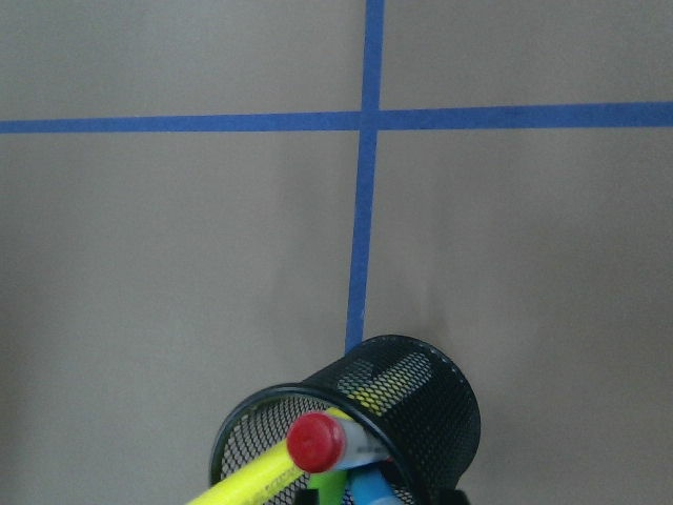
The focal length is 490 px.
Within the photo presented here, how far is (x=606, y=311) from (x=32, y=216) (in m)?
0.41

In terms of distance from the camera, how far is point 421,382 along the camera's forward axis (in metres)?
0.21

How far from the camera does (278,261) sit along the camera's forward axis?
0.28m

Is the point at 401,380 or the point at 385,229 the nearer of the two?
the point at 401,380

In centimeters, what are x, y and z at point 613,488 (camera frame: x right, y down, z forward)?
(12.2, 10.5, 21.3)

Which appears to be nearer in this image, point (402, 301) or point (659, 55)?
point (659, 55)

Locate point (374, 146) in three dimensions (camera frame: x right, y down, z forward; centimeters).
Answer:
(2.0, -5.4, 25.3)

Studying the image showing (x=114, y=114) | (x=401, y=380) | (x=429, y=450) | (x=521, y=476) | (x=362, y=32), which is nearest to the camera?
(x=429, y=450)

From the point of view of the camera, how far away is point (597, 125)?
206 mm

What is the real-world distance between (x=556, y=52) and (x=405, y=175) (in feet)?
0.28

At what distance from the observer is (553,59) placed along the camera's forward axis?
0.21m

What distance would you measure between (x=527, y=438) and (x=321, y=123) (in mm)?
190

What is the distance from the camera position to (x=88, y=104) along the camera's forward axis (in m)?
0.35

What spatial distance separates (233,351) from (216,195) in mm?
99

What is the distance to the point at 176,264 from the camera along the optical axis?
0.32 metres

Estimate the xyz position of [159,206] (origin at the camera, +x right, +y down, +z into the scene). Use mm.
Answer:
(-119, -30, 325)

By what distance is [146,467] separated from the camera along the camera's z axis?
0.35 metres

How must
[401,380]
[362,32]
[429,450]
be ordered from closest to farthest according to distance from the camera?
[429,450] < [401,380] < [362,32]

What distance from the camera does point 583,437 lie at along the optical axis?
0.22 meters

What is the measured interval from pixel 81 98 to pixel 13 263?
6.19 inches

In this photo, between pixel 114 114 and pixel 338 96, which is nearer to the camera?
pixel 338 96

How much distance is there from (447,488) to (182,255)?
214 mm

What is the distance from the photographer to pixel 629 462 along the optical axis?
20.9 cm
